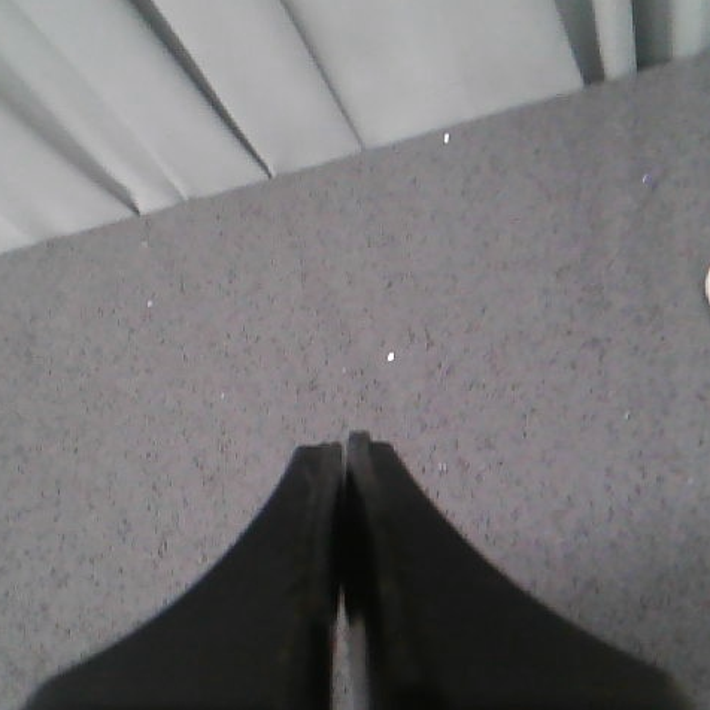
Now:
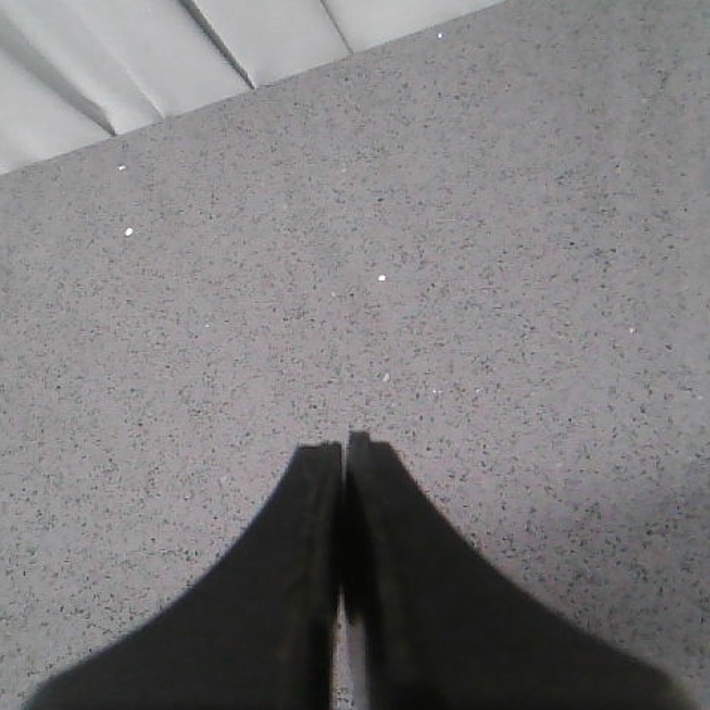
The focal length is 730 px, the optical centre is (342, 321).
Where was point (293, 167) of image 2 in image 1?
[309, 250]
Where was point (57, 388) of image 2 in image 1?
[75, 450]
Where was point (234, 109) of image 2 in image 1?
[253, 195]
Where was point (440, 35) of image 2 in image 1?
[447, 136]
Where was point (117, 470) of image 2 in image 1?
[131, 531]
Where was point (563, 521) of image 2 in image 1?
[562, 593]
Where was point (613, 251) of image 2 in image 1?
[608, 340]
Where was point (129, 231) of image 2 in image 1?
[149, 304]
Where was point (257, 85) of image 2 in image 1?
[275, 174]
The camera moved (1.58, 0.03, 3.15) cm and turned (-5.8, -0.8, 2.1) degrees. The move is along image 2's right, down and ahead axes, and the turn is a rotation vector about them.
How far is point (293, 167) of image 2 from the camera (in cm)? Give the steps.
In image 1: (309, 250)
Lens distortion: small
With the camera's turn undone = (309, 250) rotated by (5.8, 0.8, -2.1) degrees = (315, 176)
Shift in x = 315 - 293 = 22 px
Pixels from centre = 315 - 342 = -27 px
Depth = (focal length * move right - pixels from centre * move ahead) / shift = (730 * 1.58 - (-27) * 3.15) / 22 = (1153.4 - (-85.05)) / 22 = 1238.45 / 22 = 56.3 cm
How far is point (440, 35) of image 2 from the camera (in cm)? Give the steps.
In image 1: (447, 136)
Lens distortion: small
With the camera's turn undone = (447, 136) rotated by (5.8, 0.8, -2.1) degrees = (452, 50)
Shift in y = 50 - 35 = 15 px
Pixels from centre = 50 - 321 = -271 px
Depth = (focal length * move down - pixels from centre * move ahead) / shift = (730 * 0.03 - (-271) * 3.15) / 15 = (21.9 - (-853.65)) / 15 = 875.55 / 15 = 58.4 cm
